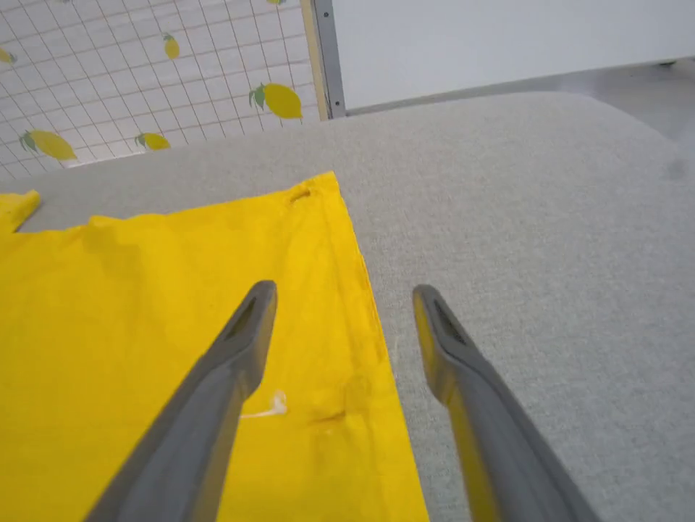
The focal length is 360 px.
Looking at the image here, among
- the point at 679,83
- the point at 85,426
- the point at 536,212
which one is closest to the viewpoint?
the point at 85,426

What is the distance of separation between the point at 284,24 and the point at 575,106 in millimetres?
624

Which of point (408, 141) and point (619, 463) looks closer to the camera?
point (619, 463)

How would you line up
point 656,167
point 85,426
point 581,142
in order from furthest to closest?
point 581,142 > point 656,167 > point 85,426

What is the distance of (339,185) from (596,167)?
207 millimetres

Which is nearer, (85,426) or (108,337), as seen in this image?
(85,426)

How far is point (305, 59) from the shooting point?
2.628 ft

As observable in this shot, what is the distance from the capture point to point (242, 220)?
273mm

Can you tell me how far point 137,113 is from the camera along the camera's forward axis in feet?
2.738

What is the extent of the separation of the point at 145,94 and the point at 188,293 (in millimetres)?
804

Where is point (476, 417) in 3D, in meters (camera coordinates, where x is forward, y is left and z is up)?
(0.069, -0.025, -0.030)

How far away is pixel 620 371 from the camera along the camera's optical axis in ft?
0.582

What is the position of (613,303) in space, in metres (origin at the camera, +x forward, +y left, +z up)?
(0.203, -0.148, -0.024)

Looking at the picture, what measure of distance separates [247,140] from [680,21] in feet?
4.483

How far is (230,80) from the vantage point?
0.811 meters

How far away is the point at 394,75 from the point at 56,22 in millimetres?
819

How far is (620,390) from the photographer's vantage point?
0.563 feet

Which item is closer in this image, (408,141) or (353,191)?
(353,191)

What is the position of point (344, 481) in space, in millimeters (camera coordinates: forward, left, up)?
(148, 1, -91)

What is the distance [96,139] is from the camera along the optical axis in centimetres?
86.9

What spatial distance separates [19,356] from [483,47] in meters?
1.197

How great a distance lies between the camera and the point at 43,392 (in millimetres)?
189

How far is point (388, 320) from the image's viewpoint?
20.3cm
